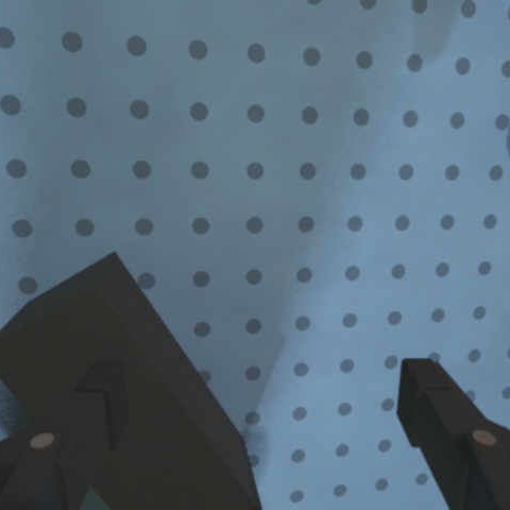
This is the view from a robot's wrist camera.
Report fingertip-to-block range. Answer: 1.9 inches
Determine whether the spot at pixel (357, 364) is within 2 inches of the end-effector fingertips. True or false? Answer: false
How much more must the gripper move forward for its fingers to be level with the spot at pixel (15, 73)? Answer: 3.2 inches
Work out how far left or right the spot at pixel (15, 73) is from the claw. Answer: 3.9 inches to the left
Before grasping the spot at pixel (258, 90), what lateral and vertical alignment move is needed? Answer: 0.1 inches to the left; 3.5 inches up
